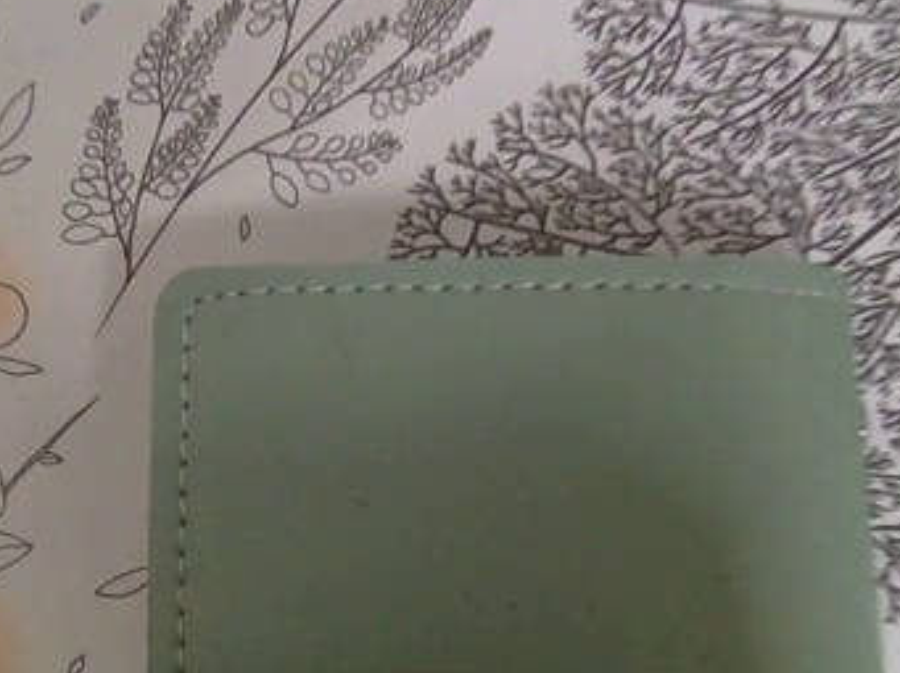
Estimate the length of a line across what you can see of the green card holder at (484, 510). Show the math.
Real size ≈ 7.4 cm
Opposite edges: (150, 642), (874, 633)
Apparent size = sqrt((874 - 150)^2 + (642 - 633)^2) = 724 px
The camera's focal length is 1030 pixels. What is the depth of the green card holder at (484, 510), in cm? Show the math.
Distance from the camera = focal length * real size / apparent size = 1030 * 7.4 / 724 = 10.5 cm
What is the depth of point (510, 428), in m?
0.10
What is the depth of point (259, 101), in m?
0.13
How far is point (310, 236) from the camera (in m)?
0.12
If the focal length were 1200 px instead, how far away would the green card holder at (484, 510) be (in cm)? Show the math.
Distance from the camera = focal length * real size / apparent size = 1200 * 7.4 / 724 = 12.3 cm
